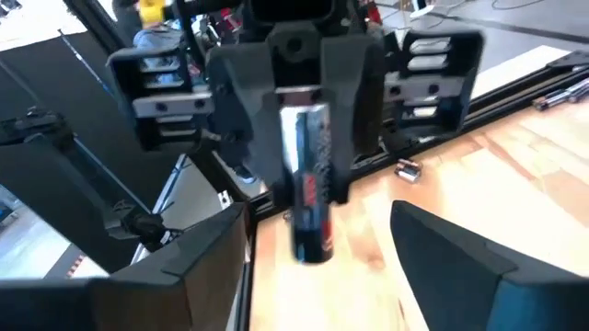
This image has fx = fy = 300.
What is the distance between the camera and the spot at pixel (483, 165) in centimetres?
50.5 centimeters

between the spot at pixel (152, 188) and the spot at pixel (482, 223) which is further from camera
the spot at pixel (152, 188)

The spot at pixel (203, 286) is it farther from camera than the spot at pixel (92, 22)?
no

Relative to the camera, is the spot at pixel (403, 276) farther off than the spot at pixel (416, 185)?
no

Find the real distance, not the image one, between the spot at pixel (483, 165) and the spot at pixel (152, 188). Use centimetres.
326.9 centimeters

